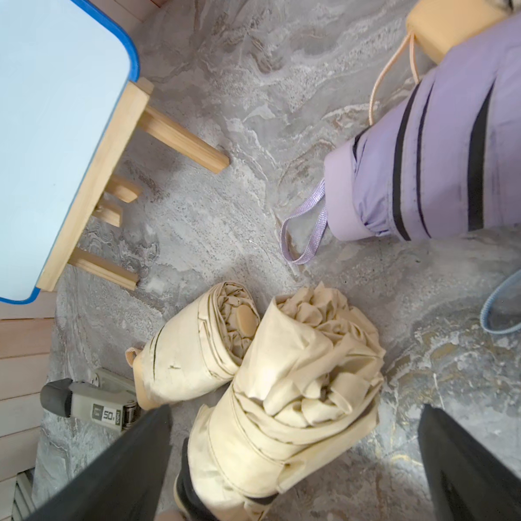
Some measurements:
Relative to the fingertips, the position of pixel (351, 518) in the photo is lower.
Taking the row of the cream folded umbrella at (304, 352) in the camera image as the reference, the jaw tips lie below it.
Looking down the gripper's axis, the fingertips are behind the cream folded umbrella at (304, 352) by 4 centimetres.
